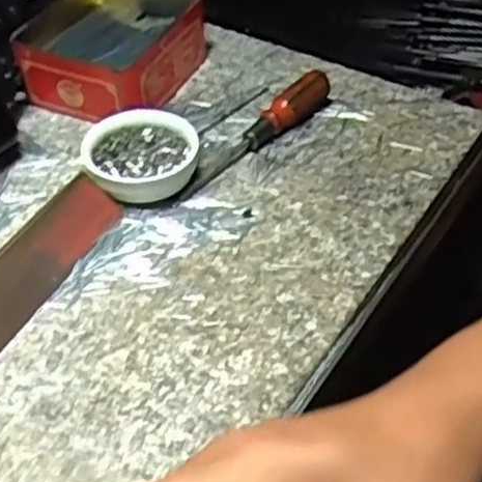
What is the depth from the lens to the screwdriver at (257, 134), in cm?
47.5
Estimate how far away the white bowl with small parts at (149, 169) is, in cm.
45.3
